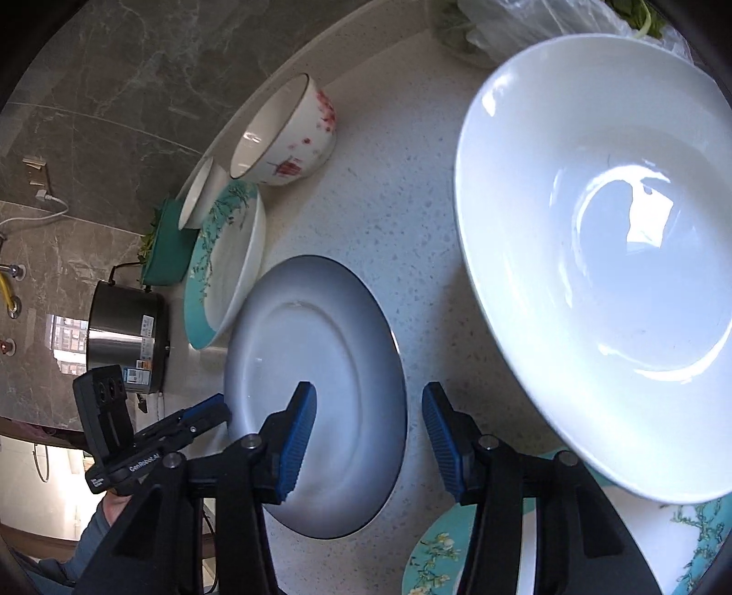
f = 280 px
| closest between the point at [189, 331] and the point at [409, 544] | The point at [409, 544]. |
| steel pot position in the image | [125, 333] |
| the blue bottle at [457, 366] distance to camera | No blue bottle in view. |
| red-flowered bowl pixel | [287, 133] |
